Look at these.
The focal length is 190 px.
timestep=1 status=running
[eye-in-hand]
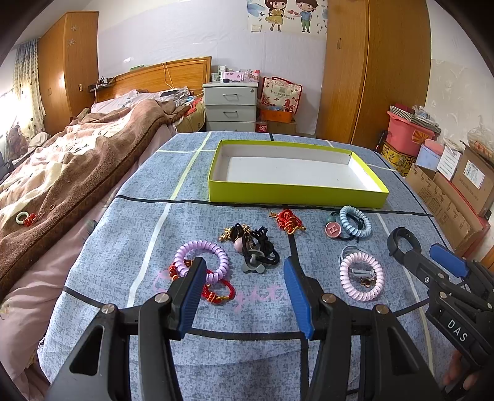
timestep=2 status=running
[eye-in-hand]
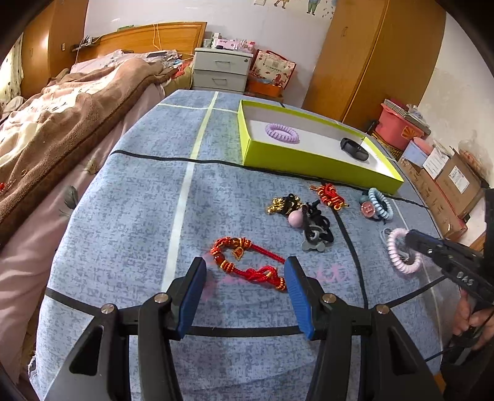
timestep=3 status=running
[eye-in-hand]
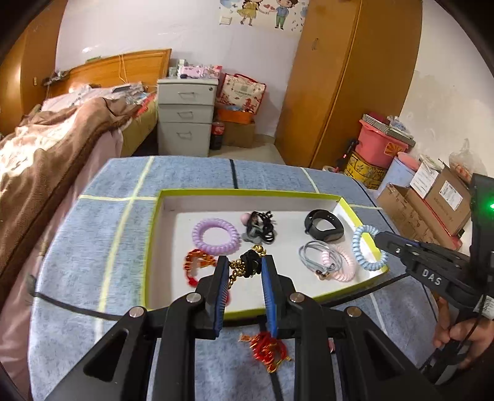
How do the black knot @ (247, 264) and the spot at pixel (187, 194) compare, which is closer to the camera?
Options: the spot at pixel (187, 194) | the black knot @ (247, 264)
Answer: the black knot @ (247, 264)
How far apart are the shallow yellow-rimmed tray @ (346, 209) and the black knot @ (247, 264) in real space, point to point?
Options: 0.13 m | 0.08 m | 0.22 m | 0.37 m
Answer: 0.22 m
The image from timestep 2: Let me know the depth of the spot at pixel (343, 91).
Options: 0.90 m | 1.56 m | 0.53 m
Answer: 0.90 m
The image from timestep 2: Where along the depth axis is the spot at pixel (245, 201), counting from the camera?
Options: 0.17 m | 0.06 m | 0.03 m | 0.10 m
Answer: 0.17 m
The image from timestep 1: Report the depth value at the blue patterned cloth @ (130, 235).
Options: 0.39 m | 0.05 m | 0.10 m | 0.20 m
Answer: 0.20 m
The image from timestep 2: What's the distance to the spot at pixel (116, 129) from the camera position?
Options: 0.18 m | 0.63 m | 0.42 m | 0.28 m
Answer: 0.42 m
